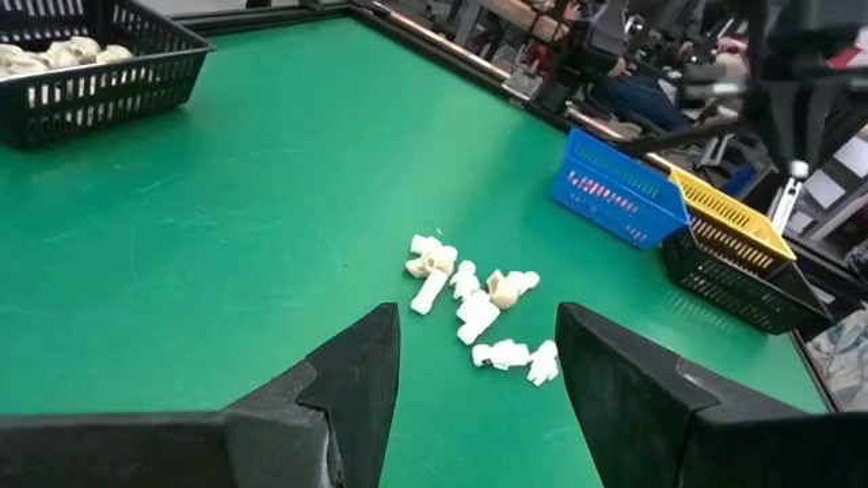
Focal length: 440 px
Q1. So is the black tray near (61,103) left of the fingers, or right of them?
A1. left

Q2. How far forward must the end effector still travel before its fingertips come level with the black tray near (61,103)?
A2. 18cm

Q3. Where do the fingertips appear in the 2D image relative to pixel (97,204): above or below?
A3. below

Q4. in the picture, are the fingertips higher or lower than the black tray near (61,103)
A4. lower

